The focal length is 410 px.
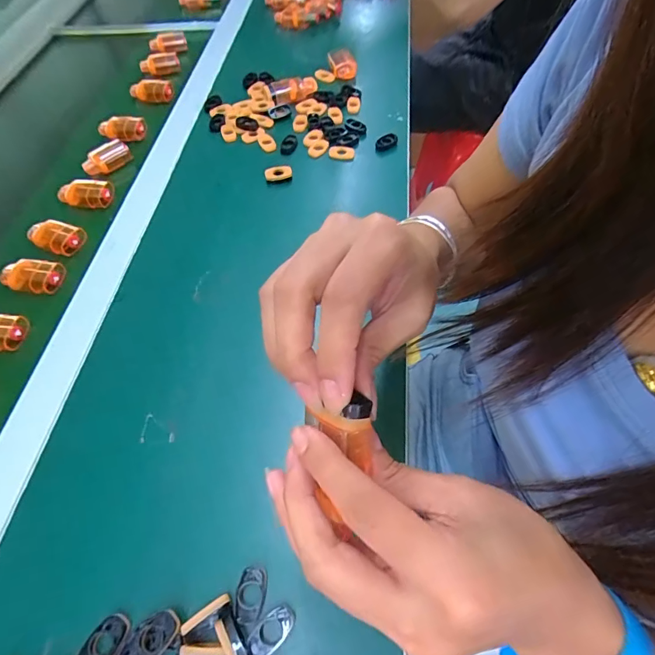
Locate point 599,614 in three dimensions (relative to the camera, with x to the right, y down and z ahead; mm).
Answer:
(112, 118, 166)

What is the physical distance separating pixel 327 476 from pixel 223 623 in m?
0.19

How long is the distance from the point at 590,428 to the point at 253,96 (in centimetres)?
60.4

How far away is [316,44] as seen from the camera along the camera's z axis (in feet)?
2.35

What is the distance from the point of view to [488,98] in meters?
0.89

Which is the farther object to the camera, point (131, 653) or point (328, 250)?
point (131, 653)

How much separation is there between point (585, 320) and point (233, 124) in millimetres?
515

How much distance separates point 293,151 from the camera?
20.94 inches

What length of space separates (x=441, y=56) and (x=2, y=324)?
0.97 meters

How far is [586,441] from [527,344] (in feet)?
0.19

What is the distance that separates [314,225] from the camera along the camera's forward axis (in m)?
0.51

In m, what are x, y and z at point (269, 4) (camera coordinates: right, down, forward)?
(-0.107, -0.602, 0.756)

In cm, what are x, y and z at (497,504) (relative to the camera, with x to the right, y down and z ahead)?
(7.0, 7.3, 16.7)

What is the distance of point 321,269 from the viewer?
163 millimetres

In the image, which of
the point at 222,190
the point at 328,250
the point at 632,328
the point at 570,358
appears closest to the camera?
the point at 328,250

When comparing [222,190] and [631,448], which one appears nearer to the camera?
[631,448]

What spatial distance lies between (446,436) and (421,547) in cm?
30.3

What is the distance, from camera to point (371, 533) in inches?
5.40

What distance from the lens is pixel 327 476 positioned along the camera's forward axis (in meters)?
0.15

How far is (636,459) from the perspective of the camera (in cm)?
18.9

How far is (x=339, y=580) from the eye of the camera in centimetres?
14.6

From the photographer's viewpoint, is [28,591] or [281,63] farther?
[281,63]

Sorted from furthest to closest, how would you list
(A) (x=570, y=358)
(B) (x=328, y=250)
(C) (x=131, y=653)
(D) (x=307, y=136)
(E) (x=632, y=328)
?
(D) (x=307, y=136)
(C) (x=131, y=653)
(A) (x=570, y=358)
(E) (x=632, y=328)
(B) (x=328, y=250)
